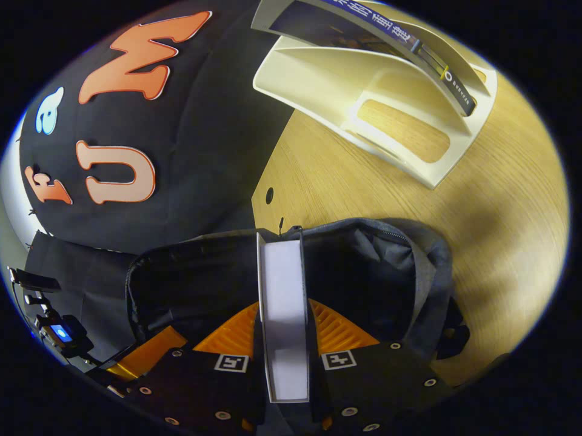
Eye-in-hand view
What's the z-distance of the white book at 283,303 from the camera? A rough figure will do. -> Close to 12 cm.
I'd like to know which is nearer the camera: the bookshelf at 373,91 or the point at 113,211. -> That would be the bookshelf at 373,91.
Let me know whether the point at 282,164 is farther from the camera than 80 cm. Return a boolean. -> false
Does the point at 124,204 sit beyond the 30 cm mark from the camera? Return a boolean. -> true
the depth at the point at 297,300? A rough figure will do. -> 12 cm, roughly.
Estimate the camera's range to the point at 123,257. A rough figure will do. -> About 64 cm.
